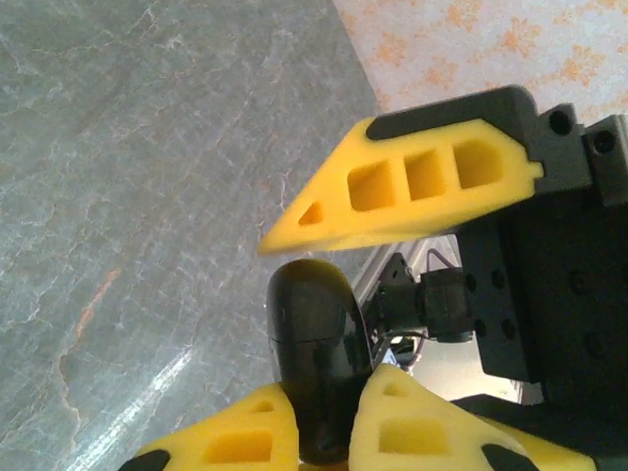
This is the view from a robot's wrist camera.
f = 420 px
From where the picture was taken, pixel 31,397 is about 0.258 m away.
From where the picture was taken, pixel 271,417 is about 0.073 m away.
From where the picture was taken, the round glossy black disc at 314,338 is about 0.084 m away.
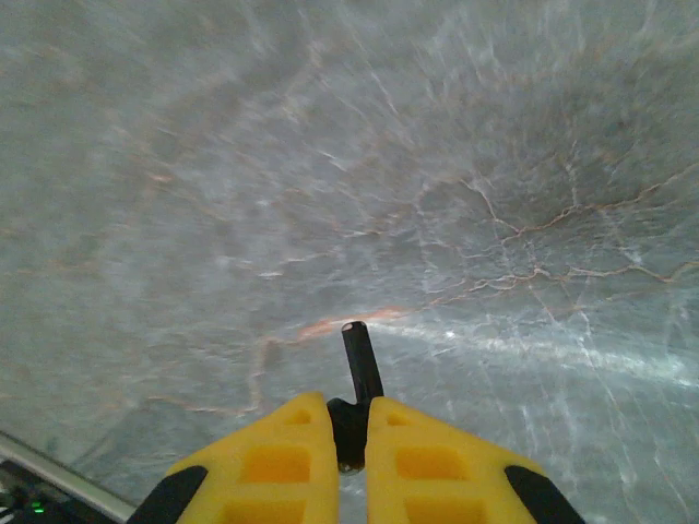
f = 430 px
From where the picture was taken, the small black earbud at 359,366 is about 0.110 m away.
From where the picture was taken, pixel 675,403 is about 0.124 m away.
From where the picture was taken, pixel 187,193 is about 0.195 m away.
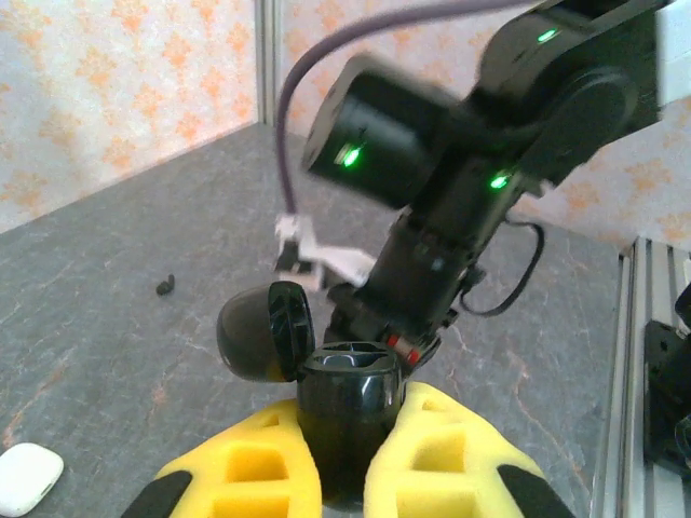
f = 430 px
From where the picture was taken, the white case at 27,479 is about 0.303 m away.
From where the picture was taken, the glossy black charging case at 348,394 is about 0.074 m away.
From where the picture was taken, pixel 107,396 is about 0.375 m away.
